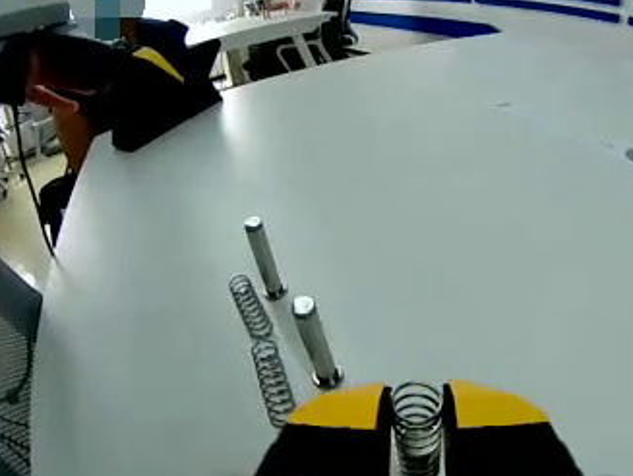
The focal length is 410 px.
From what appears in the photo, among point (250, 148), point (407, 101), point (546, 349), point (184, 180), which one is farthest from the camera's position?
point (407, 101)

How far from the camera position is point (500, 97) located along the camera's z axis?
1.721 feet

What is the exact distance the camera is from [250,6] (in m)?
3.119

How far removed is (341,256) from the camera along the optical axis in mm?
300

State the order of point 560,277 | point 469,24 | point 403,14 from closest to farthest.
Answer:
point 560,277, point 469,24, point 403,14

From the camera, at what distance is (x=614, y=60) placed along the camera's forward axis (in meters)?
0.658

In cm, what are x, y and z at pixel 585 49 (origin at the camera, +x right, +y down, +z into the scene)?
(64.2, -46.3, 76.3)

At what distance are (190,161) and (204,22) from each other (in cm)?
410.8

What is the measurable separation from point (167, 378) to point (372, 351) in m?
0.128

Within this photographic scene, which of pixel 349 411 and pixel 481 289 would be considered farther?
pixel 481 289

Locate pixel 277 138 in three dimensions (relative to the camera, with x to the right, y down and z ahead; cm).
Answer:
(-5.3, -12.6, 51.7)

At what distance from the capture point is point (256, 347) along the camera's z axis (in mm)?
243

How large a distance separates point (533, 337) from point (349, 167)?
26.3cm

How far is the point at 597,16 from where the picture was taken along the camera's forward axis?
160.1 cm

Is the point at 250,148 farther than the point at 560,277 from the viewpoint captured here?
Yes

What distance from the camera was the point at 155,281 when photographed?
0.316 m

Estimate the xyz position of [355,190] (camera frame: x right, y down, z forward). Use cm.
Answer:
(3.5, -4.4, 37.5)

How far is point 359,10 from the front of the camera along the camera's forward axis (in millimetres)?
3945

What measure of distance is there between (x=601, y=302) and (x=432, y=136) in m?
0.292

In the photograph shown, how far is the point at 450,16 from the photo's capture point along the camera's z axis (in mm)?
2740

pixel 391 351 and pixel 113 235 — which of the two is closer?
pixel 391 351

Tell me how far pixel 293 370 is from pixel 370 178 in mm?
218

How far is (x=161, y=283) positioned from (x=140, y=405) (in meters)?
0.114
